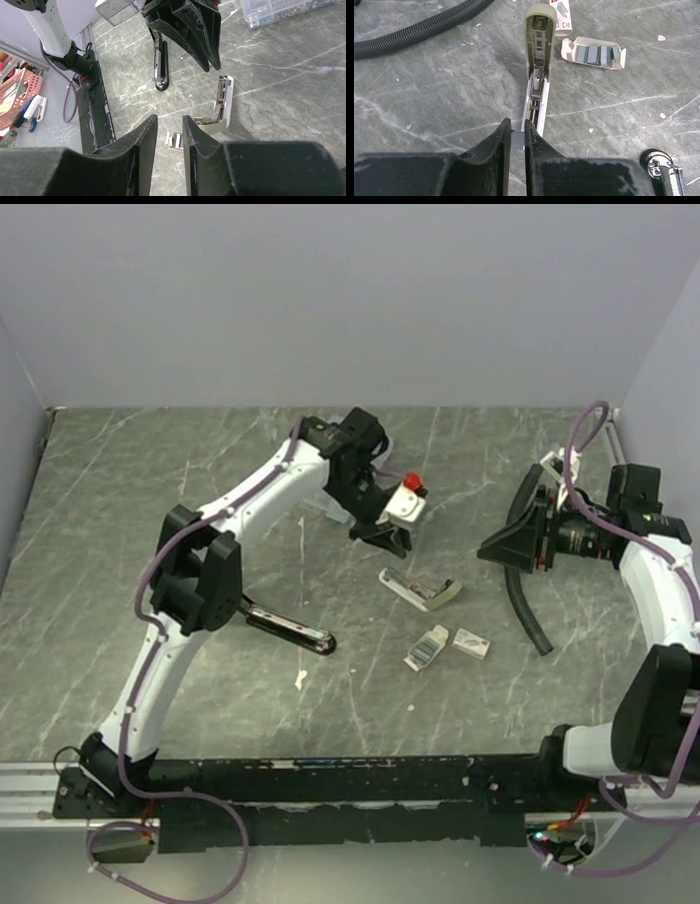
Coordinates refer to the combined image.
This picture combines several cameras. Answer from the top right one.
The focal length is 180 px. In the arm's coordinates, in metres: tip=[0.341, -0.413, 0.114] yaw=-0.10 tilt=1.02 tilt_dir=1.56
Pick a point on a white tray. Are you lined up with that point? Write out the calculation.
White tray: at (594, 53)
Spot straight below the gripper: (532, 120)
Offset right in the picture ≈ 0.084 m
Offset up in the picture ≈ 0.091 m
Picture right, in the arm's axes = (cos(yaw), sin(yaw)) = (cos(-0.10), sin(-0.10)) = (0.995, -0.100)
Picture up, in the arm's axes = (-sin(yaw), cos(yaw)) = (0.100, 0.995)
Move = offset right × picture right + offset up × picture up = 0.084 × (0.995, -0.100) + 0.091 × (0.100, 0.995) = (0.093, 0.082) m
Goal = tip + move = (0.341, -0.413) + (0.093, 0.082) = (0.434, -0.331) m
Distance to move = √(0.093² + 0.082²) = 0.124 m
Lined up (within 0.02 m)? 0.124 ≥ 0.02, so no
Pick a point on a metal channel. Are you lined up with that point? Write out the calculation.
Metal channel: at (535, 102)
Spot straight below the gripper: (532, 120)
Offset right in the picture ≈ 0.007 m
Offset up in the picture ≈ 0.023 m
Picture right, in the arm's axes = (cos(yaw), sin(yaw)) = (cos(-0.10), sin(-0.10)) = (0.995, -0.100)
Picture up, in the arm's axes = (-sin(yaw), cos(yaw)) = (0.100, 0.995)
Move = offset right × picture right + offset up × picture up = 0.007 × (0.995, -0.100) + 0.023 × (0.100, 0.995) = (0.009, 0.022) m
Goal = tip + move = (0.341, -0.413) + (0.009, 0.022) = (0.350, -0.391) m
Distance to move = √(0.009² + 0.022²) = 0.024 m
Lined up (within 0.02 m)? 0.024 ≥ 0.02, so no
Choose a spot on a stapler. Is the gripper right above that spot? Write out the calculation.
Stapler: at (539, 44)
Spot straight below the gripper: (532, 120)
Offset right in the picture ≈ 0.016 m
Offset up in the picture ≈ 0.073 m
Picture right, in the arm's axes = (cos(yaw), sin(yaw)) = (cos(-0.10), sin(-0.10)) = (0.995, -0.100)
Picture up, in the arm's axes = (-sin(yaw), cos(yaw)) = (0.100, 0.995)
Move = offset right × picture right + offset up × picture up = 0.016 × (0.995, -0.100) + 0.073 × (0.100, 0.995) = (0.023, 0.071) m
Goal = tip + move = (0.341, -0.413) + (0.023, 0.071) = (0.364, -0.342) m
Distance to move = √(0.023² + 0.071²) = 0.075 m
Lined up (within 0.02 m)? 0.075 ≥ 0.02, so no
